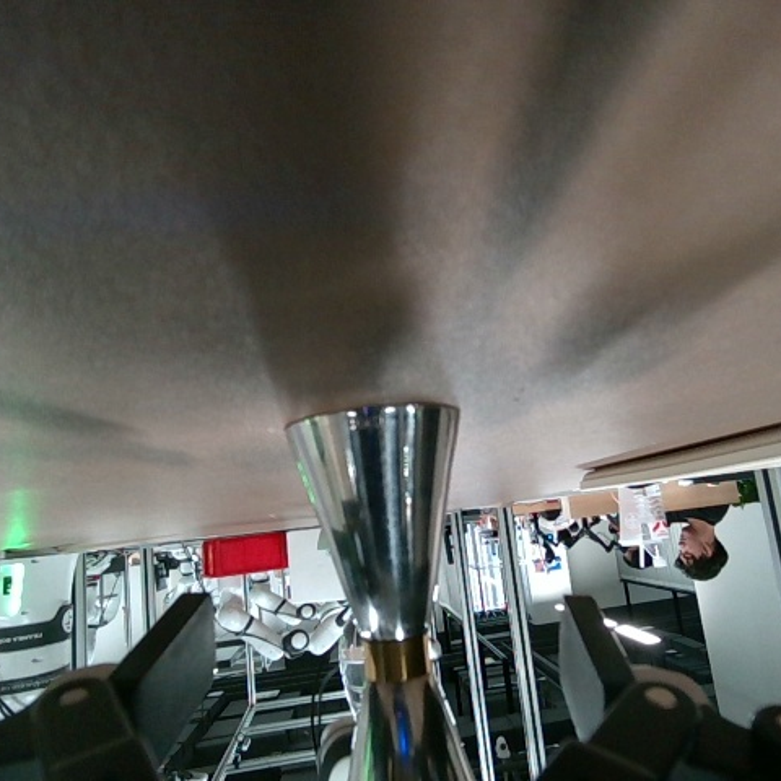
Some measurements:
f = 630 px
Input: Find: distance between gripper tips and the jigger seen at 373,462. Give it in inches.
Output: Around 2.3 inches to the jigger seen at 373,462.
